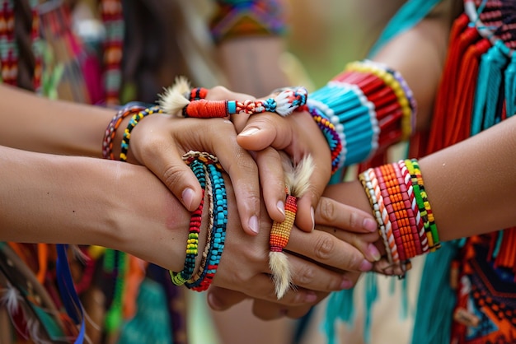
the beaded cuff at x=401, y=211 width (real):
4.5 cm
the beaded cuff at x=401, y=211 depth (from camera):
77.9 cm
